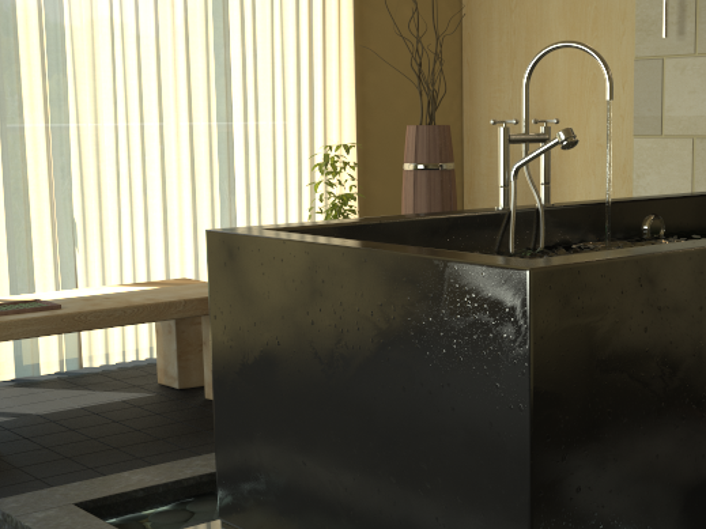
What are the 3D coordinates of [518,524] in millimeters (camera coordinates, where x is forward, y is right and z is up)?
(2083, 290, -456)

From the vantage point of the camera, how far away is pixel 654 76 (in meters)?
4.72

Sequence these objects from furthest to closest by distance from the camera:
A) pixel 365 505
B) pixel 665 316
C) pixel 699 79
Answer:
pixel 699 79 → pixel 365 505 → pixel 665 316

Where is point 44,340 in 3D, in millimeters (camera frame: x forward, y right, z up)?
(4863, -1209, -303)

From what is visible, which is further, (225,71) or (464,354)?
(225,71)

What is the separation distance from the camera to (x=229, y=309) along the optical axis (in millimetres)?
2804

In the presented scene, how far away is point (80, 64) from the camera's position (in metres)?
4.86

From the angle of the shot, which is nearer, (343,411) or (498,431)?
(498,431)

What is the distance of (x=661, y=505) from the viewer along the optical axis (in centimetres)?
228

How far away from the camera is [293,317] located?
260cm

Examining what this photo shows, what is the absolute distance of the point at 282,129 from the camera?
5.45m

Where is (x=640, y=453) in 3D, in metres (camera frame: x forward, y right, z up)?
(2.23, 0.54, -0.36)

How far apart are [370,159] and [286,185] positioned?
1.72 feet

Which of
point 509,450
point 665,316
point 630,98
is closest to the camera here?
point 509,450

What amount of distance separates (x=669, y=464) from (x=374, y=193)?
366cm

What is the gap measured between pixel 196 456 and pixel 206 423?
0.40 metres

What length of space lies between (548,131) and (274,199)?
2.23 m

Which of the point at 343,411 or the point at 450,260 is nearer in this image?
the point at 450,260

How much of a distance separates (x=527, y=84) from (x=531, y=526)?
163 cm

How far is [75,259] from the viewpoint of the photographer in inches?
194

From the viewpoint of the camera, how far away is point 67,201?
4.88 metres

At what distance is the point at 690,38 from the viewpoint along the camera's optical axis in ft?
15.0

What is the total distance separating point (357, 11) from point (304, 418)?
3.44 meters
